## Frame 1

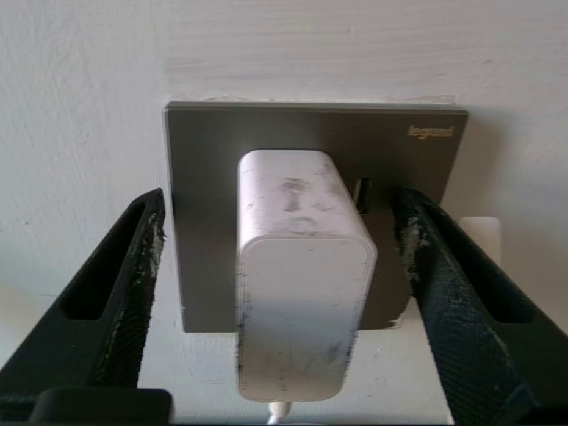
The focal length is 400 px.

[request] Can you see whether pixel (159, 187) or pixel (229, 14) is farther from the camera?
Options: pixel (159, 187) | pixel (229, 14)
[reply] pixel (159, 187)
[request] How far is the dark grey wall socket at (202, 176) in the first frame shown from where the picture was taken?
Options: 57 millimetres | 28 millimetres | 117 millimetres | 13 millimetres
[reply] 117 millimetres
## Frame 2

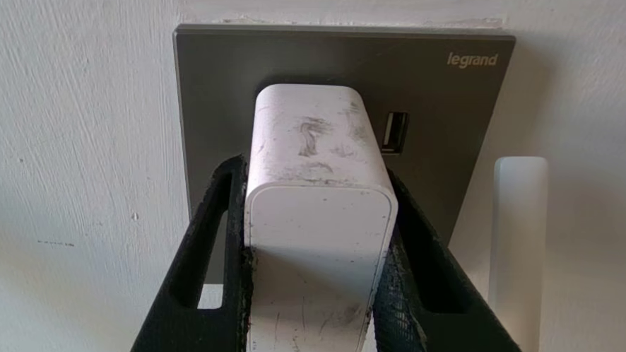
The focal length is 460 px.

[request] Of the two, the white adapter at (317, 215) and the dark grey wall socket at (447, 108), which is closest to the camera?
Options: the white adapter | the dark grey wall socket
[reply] the white adapter
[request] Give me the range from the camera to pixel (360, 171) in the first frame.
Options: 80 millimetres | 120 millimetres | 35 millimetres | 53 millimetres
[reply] 120 millimetres
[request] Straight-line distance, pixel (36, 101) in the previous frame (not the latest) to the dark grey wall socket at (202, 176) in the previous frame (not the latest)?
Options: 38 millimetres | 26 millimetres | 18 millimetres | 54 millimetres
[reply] 54 millimetres
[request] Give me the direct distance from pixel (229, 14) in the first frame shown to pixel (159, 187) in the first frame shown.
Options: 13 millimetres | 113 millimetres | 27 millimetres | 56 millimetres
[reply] 56 millimetres
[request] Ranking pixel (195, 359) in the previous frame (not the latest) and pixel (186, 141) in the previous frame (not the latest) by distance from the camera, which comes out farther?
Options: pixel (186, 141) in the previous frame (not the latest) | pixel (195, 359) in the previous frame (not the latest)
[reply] pixel (195, 359) in the previous frame (not the latest)
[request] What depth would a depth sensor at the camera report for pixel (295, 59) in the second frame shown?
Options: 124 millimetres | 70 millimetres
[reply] 124 millimetres
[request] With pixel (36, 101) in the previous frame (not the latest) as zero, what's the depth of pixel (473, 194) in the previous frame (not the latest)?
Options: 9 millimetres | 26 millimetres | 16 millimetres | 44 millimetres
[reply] 26 millimetres
